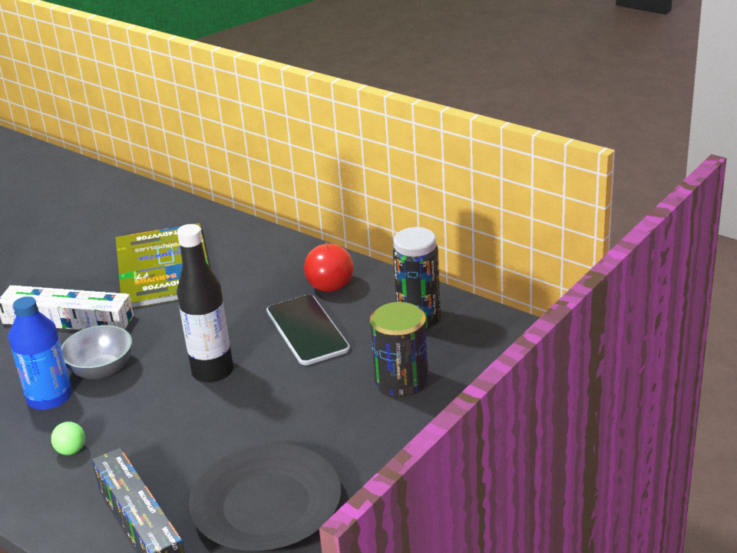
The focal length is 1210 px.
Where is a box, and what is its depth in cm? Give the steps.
Pixel: (71, 306)
Opposite edges: (65, 328), (68, 289)
Size in pixels = √((68 − 65)² + (328 − 289)²) = 39 px
Actual size ≈ 6.0 cm
Depth = focal length × actual size ÷ size in pixels = 1210 × 6.0 ÷ 39 = 186.2 cm
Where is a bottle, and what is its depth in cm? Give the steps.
Pixel: (202, 311)
Opposite edges: (179, 307), (222, 299)
Size in pixels = √((222 − 179)² + (307 − 299)²) = 44 px
Actual size ≈ 5.9 cm
Depth = focal length × actual size ÷ size in pixels = 1210 × 5.9 ÷ 44 = 162.2 cm
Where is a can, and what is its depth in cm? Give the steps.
Pixel: (399, 349)
Opposite edges: (397, 302), (401, 395)
Size in pixels = √((401 − 397)² + (395 − 302)²) = 93 px
Actual size ≈ 12.6 cm
Depth = focal length × actual size ÷ size in pixels = 1210 × 12.6 ÷ 93 = 163.9 cm
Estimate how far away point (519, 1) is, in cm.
454.4
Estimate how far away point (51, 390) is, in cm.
164.9
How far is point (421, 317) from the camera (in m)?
1.60
